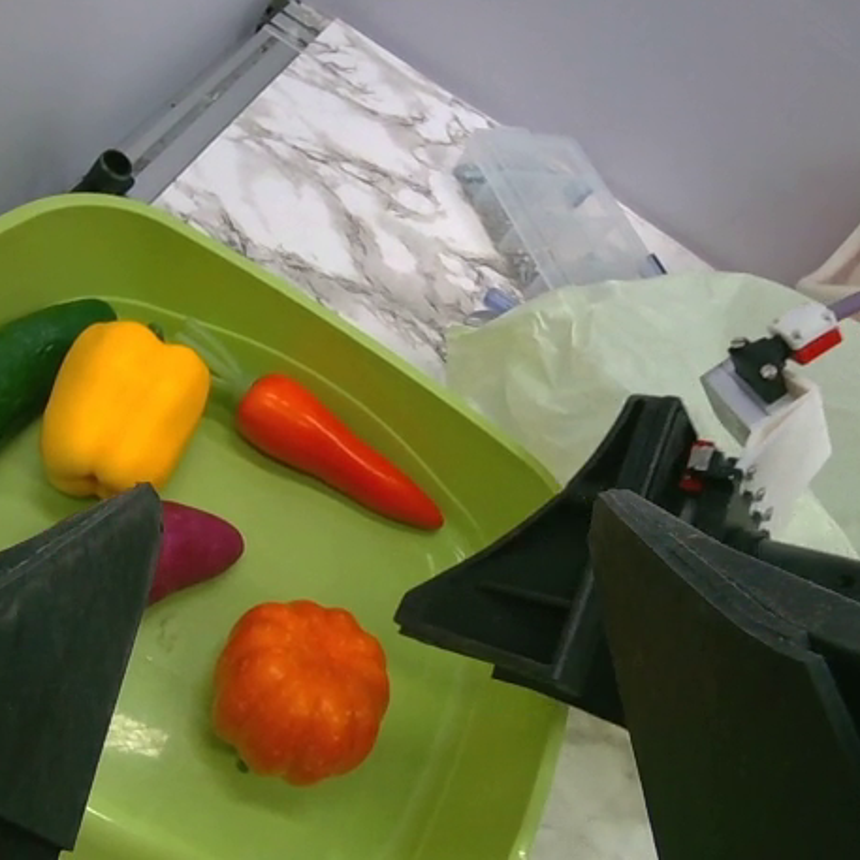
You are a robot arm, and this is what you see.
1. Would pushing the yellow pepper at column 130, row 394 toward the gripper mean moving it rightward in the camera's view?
yes
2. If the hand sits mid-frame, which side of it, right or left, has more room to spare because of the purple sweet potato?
right
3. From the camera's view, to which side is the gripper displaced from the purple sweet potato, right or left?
right
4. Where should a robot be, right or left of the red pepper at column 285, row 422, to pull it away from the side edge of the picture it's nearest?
right
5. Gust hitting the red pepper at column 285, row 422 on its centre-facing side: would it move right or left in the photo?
left
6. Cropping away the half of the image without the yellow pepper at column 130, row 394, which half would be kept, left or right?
left
